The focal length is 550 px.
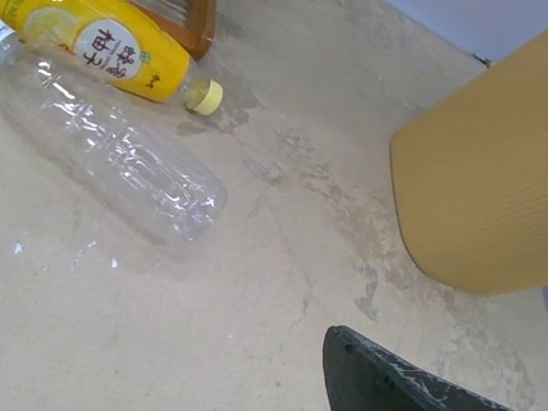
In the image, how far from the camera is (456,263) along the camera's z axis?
61.6 centimetres

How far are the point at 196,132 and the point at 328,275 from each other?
0.184 meters

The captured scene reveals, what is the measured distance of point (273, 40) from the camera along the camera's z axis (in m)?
0.623

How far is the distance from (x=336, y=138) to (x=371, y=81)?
5.29 inches

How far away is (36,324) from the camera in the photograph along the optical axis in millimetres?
338

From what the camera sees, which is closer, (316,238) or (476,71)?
(316,238)

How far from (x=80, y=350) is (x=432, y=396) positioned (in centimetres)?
30.5

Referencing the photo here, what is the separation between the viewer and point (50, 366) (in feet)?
1.096

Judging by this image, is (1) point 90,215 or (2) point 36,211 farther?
(1) point 90,215

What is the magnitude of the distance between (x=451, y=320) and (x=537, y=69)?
0.268 m

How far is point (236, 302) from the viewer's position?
1.489 feet

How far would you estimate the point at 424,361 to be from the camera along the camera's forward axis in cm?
58.2

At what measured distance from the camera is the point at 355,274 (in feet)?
1.850

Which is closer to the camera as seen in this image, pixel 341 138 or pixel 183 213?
pixel 183 213

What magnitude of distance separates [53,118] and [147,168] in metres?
0.072

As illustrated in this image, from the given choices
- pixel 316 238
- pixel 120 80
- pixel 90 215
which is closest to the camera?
pixel 90 215

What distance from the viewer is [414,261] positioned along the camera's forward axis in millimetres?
636

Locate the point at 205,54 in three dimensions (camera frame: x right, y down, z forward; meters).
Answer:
(-0.068, -0.145, 0.542)

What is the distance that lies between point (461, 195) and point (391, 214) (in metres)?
0.080

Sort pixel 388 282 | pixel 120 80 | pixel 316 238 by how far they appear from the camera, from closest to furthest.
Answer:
pixel 120 80
pixel 316 238
pixel 388 282

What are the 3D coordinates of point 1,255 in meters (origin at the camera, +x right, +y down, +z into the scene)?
(-0.180, 0.032, 0.340)

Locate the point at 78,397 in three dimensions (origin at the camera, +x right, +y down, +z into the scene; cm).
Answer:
(-12.8, 12.6, 33.8)

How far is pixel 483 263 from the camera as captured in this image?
0.601 metres
